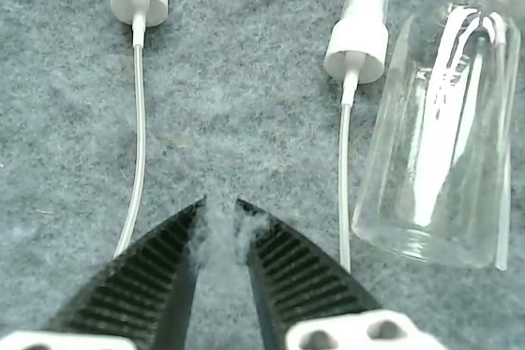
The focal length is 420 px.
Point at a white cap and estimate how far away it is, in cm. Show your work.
Location: (361, 32)
Opposite edges: (337, 24), (388, 31)
Size in pixels = √((388 - 337)² + (31 - 24)²) = 51 px
Real size ≈ 2.0 cm
Distance = focal length × real size / size in pixels = 420 × 2.0 / 51 = 16.5 cm
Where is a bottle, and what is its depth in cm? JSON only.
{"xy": [427, 205], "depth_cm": 13.9}
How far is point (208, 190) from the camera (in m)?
0.16
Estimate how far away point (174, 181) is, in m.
0.17
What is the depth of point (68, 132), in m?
0.17
